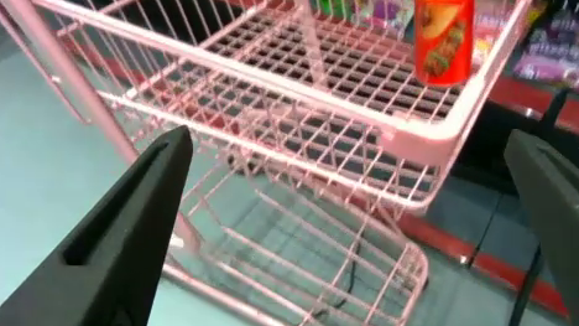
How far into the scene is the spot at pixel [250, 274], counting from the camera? The depth is 37.5 in.
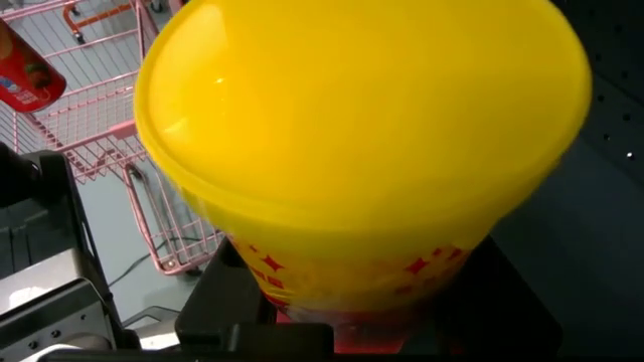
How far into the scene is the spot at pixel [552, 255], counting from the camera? The depth is 9.9 in.
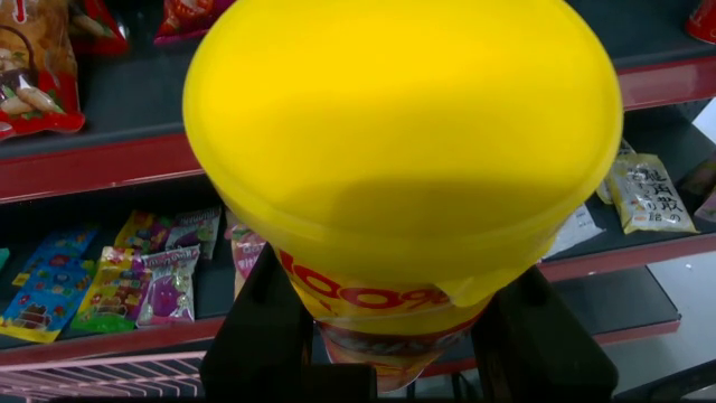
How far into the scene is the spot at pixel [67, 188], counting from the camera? The depth is 12.7 in.
